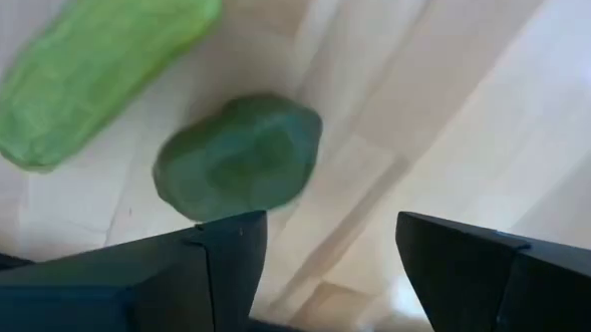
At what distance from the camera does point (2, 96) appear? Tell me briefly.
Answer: Around 12.4 cm.
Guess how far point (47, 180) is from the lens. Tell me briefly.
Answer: Its depth is about 17.5 cm.
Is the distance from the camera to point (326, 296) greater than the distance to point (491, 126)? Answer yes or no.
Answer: Yes
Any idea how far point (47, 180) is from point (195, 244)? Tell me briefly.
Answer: Straight line: 15.8 cm.
